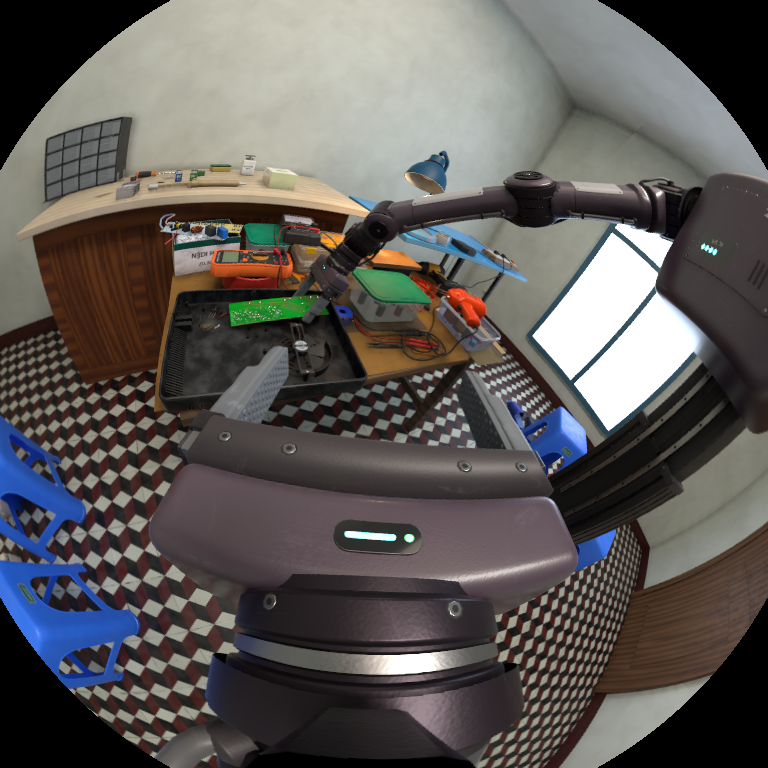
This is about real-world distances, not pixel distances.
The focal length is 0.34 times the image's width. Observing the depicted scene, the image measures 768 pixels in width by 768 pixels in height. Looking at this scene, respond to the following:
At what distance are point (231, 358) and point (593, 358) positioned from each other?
2.459m

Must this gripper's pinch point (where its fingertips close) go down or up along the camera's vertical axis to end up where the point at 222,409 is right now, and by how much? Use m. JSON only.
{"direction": "down", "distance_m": 0.018}

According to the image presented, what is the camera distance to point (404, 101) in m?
0.891

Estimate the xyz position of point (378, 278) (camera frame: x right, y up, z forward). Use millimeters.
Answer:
(-16, 299, 711)

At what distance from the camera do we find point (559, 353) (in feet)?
6.658

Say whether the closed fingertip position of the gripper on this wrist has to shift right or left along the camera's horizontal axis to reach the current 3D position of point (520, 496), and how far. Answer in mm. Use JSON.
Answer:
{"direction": "right", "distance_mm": 45}

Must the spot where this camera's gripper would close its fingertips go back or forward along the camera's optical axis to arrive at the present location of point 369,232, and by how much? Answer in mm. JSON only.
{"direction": "forward", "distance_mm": 288}

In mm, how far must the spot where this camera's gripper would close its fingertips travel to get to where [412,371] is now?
502

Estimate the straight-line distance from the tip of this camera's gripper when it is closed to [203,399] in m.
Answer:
0.335

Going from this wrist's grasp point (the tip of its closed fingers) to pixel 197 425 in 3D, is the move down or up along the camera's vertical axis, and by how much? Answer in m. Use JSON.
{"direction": "down", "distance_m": 0.023}

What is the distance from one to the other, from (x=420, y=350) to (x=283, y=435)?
65.2cm

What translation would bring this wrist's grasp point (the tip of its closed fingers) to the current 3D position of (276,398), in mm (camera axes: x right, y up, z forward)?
(-180, -32, 267)

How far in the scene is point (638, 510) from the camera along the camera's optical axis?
28.2 centimetres

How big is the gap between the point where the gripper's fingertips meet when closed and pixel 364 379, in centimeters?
33.9

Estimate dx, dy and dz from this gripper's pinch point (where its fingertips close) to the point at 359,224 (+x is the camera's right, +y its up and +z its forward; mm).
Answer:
(-46, 323, 315)

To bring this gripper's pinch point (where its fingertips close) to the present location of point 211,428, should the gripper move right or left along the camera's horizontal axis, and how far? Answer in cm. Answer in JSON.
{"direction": "left", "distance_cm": 4.8}

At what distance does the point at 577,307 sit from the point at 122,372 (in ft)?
10.224

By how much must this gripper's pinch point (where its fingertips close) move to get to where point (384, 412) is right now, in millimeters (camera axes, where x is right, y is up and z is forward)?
(8, -151, 1161)

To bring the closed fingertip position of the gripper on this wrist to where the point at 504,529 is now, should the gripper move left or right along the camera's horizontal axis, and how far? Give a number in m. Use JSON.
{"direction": "right", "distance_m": 0.035}

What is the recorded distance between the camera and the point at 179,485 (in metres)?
0.048
